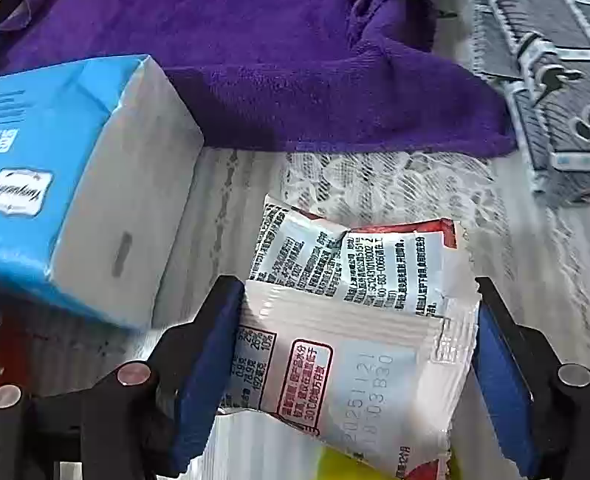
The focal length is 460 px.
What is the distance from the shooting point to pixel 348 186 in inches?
6.51

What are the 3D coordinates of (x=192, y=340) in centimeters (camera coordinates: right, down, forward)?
(-2.1, 2.1, 9.0)

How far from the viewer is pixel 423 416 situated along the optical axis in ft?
0.285

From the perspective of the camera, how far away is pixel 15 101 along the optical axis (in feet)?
0.468

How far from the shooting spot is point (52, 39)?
0.279m

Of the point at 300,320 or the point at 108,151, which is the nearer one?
the point at 300,320

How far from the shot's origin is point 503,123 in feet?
0.510

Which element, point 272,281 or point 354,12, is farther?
point 354,12

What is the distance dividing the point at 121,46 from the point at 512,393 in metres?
0.268

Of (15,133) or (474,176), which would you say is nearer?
(15,133)

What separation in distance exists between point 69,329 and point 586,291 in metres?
0.186

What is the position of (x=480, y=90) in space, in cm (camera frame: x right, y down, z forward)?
(6.9, -5.5, 15.3)

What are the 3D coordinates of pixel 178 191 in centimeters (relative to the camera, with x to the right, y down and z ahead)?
(-4.5, -1.8, 17.1)

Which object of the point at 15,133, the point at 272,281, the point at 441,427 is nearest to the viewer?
the point at 441,427

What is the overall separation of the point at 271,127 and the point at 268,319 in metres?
0.091

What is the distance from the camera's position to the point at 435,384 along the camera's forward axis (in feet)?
0.294

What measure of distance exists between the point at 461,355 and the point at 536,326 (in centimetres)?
4.9

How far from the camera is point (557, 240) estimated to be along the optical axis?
13.5 centimetres

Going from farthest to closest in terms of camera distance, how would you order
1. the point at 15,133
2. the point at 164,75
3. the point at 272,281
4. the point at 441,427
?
the point at 164,75 > the point at 15,133 > the point at 272,281 > the point at 441,427

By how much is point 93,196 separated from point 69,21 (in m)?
0.250

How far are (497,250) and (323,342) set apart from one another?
2.98 inches

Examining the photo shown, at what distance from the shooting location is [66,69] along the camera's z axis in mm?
146

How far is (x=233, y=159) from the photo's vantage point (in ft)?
0.604
